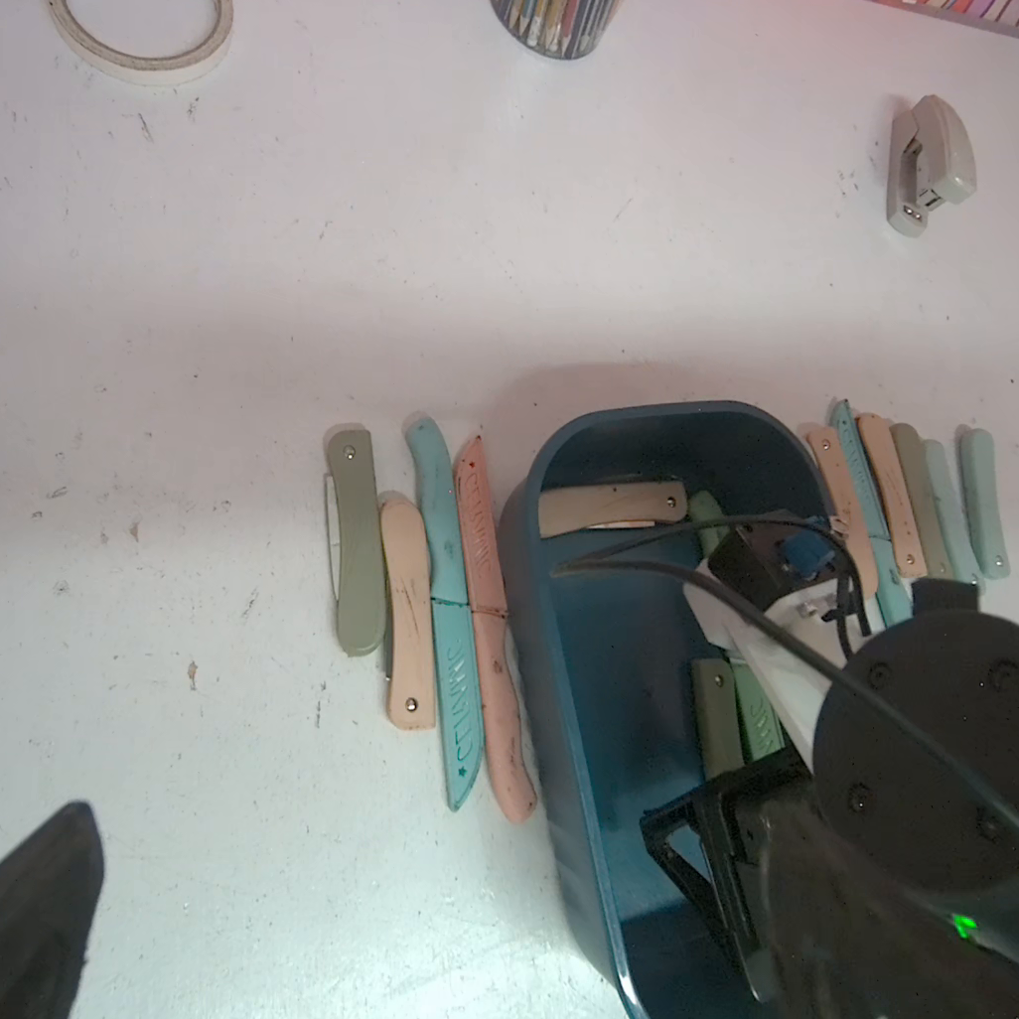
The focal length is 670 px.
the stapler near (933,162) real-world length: 8.8 cm
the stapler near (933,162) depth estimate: 47.8 cm
